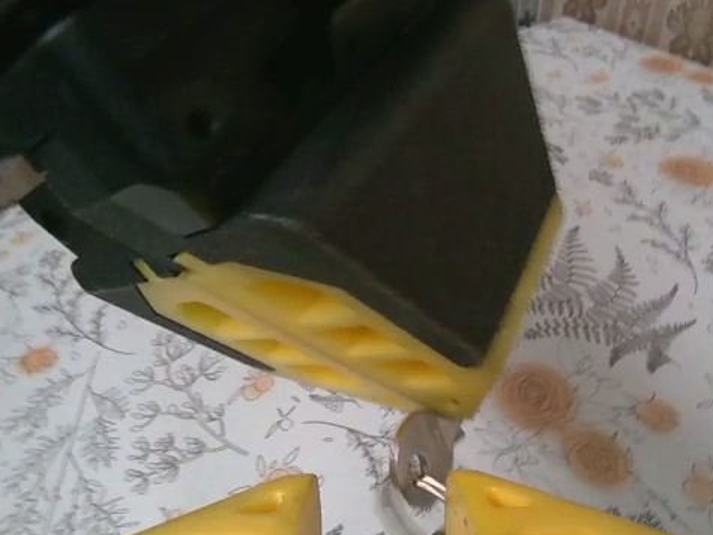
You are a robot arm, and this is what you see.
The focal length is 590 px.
How far is point (559, 149) from where the picture was taken in mm? Digits only.
450
Is there a key in view? (yes/no)
yes
Out of point (11, 420) and point (698, 525), which one is the farther away?
point (11, 420)
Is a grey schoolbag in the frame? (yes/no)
no
